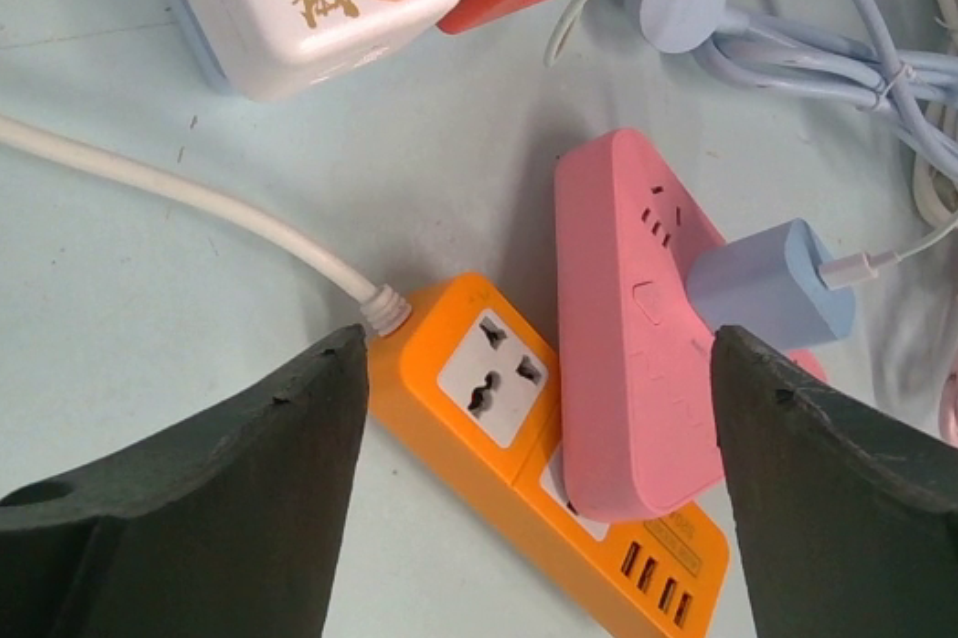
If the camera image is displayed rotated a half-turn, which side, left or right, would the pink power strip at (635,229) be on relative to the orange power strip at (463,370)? Left
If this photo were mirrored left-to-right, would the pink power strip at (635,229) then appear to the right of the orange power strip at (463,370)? No
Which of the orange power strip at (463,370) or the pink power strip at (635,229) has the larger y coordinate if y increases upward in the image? The pink power strip
